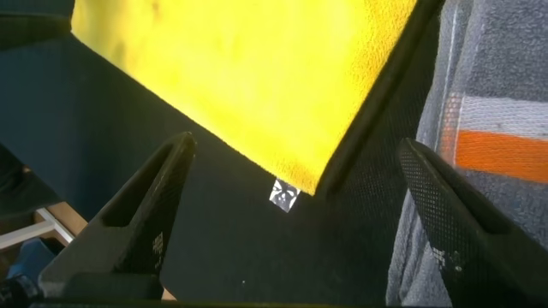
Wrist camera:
**Question:** Give me the range from the camera to point (x=68, y=240). Tell me briefly.
**Answer:** Somewhere near 1832 millimeters.

**Question:** between point (x=42, y=106) and point (x=386, y=174) which is further from camera
Answer in a sentence.
**Answer:** Point (x=42, y=106), it's more distant.

**Question:** How far off is point (x=257, y=18) from whoever took this picture? Answer in a sentence.
**Answer:** It's 184 millimeters away.

**Question:** how far is it point (x=42, y=106) to point (x=473, y=47)
Answer in a sentence.
**Answer:** I get 437 millimeters.

**Question:** Which is closer to where the photo was taken from, point (x=473, y=47) or point (x=336, y=221)? Tell me briefly.
**Answer:** Point (x=473, y=47), I think.

